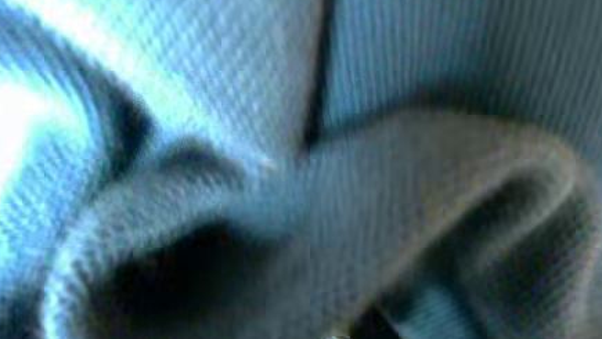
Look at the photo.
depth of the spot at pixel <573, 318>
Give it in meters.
0.089
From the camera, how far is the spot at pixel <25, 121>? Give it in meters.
0.081
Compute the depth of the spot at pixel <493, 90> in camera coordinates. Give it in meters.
0.080
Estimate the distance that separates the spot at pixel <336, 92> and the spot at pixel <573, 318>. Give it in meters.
0.065
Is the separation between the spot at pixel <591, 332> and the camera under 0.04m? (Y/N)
N
